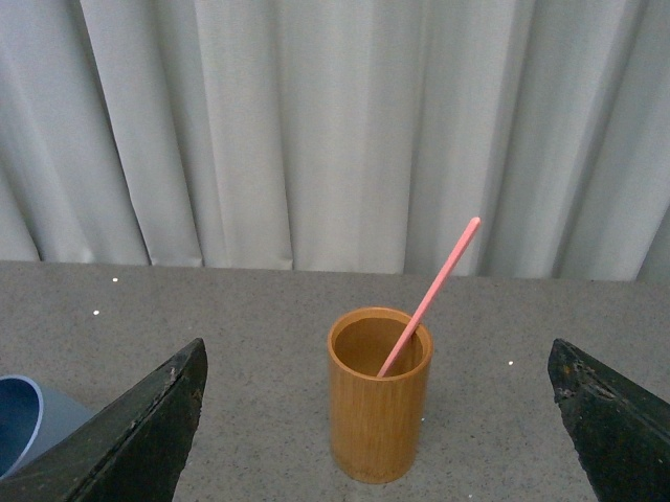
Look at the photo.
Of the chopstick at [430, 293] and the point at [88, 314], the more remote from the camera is the point at [88, 314].
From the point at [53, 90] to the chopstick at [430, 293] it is five hundred twenty-five millimetres.
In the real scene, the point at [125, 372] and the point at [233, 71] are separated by three hundred sixty-six millimetres, point to point.
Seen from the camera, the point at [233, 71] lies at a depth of four hundred eighty-two millimetres.
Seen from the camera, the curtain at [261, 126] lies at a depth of five hundred twenty-one millimetres.
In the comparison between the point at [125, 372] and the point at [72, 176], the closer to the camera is the point at [125, 372].
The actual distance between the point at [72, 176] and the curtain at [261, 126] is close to two hundred eighty-six millimetres.
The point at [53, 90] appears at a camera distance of five hundred seventeen millimetres.
